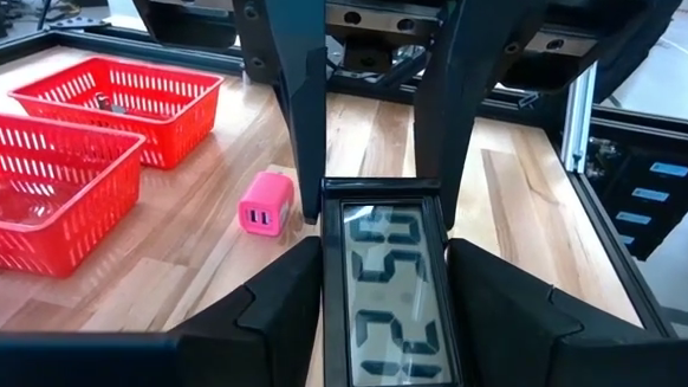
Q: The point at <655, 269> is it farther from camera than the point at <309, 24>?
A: yes
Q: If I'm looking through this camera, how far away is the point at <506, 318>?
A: roughly 2.9 inches
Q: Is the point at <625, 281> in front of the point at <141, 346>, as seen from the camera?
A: no
